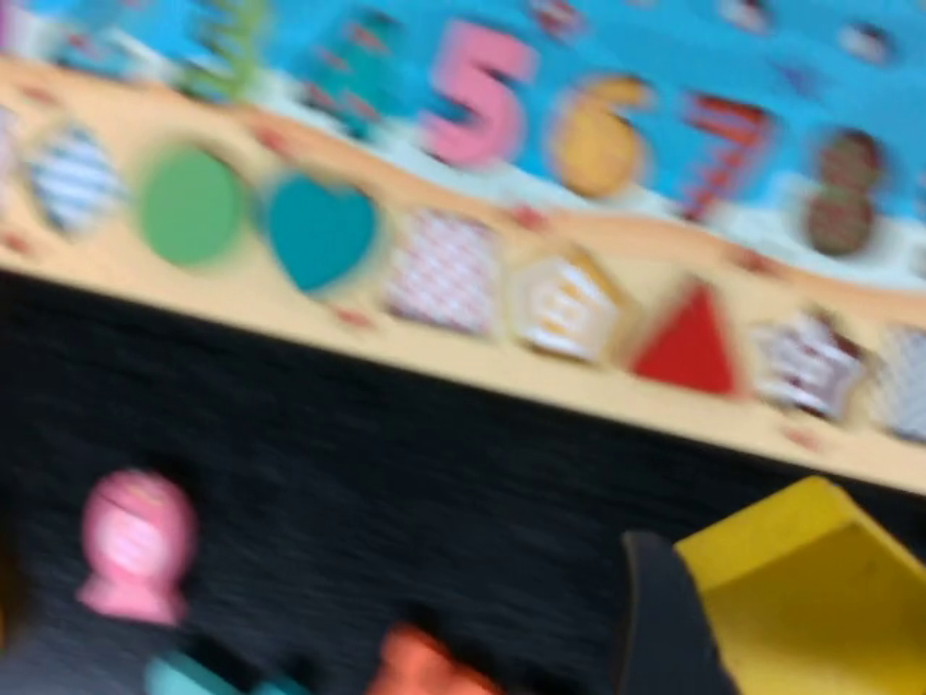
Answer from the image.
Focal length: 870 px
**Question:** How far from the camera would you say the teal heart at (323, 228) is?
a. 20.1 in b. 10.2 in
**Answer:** b

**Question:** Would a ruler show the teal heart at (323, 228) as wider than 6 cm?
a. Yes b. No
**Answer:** b

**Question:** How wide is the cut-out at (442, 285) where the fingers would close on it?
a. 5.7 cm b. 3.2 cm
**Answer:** b

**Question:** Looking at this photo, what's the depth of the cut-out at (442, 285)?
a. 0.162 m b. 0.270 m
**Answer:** b

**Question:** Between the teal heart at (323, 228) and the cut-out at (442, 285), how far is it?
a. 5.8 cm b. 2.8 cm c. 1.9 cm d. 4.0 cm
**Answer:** d

